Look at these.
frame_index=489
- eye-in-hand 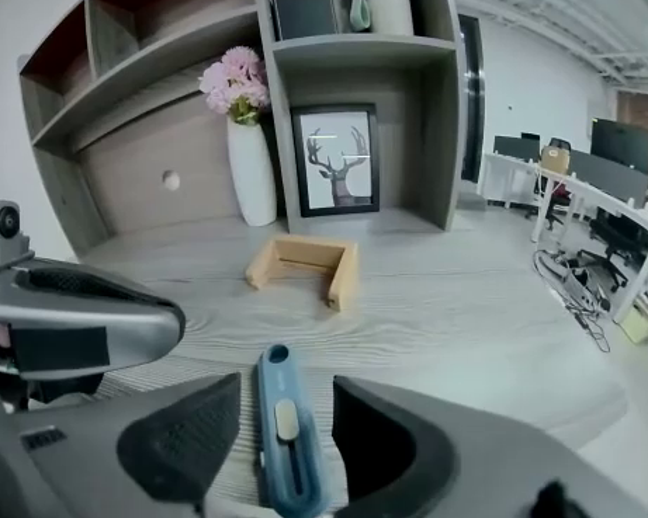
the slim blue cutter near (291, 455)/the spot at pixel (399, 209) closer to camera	slim blue cutter near (291, 455)
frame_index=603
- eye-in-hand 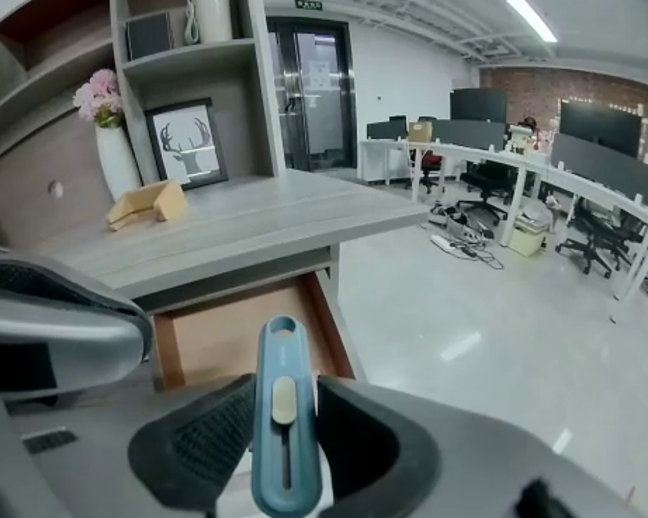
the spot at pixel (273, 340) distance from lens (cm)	12.0
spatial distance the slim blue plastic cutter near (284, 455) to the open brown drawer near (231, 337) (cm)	16.7
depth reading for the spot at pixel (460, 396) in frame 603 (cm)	66.6
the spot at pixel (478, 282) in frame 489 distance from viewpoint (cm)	21.7
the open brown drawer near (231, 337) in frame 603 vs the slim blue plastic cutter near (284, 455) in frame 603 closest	slim blue plastic cutter
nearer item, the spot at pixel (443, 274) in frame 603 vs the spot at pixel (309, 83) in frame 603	spot at pixel (443, 274) in frame 603
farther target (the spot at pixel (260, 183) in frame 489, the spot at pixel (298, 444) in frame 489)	spot at pixel (260, 183) in frame 489
